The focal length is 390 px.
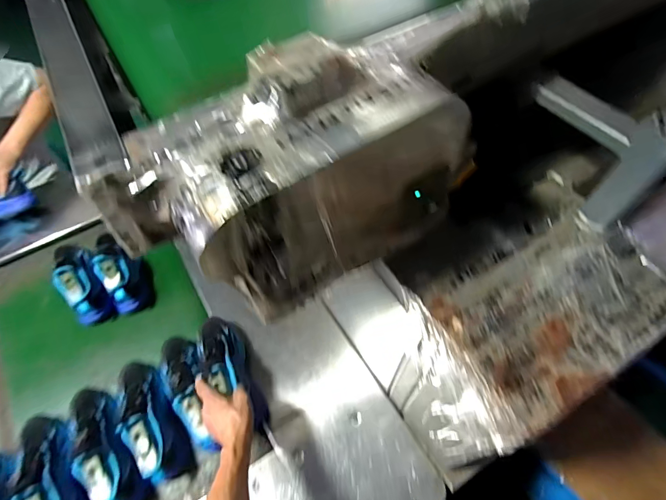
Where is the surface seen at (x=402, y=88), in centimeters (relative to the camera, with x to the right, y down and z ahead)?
(6.0, -14.1, 33.8)

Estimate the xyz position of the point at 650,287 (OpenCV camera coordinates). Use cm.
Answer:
(38.8, 4.6, 48.7)

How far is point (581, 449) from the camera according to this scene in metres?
0.994

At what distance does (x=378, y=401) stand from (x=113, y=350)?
2.127ft

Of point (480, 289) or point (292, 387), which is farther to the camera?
point (292, 387)

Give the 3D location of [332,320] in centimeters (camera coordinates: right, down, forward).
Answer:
(-0.1, 16.5, 90.9)

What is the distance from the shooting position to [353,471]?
75.1cm

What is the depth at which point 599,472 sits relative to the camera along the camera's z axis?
0.968 meters

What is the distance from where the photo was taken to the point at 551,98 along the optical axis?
49.0cm

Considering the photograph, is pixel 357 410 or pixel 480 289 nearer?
pixel 480 289

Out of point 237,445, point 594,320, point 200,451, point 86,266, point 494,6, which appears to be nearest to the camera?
point 494,6

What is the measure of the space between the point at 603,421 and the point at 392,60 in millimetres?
1071

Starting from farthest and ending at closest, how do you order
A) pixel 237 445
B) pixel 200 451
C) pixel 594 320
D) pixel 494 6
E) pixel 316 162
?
pixel 200 451
pixel 237 445
pixel 594 320
pixel 494 6
pixel 316 162

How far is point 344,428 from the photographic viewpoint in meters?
0.790

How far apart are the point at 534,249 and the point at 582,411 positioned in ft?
2.446

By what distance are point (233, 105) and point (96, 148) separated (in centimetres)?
11.4

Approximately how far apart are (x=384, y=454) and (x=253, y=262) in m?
0.600

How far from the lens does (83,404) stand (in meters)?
0.818

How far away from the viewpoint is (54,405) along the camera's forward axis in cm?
90.1

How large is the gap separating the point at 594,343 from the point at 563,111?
27.9 centimetres

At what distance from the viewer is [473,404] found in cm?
47.4

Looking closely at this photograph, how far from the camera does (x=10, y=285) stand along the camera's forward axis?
1025mm

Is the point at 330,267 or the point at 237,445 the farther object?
the point at 237,445
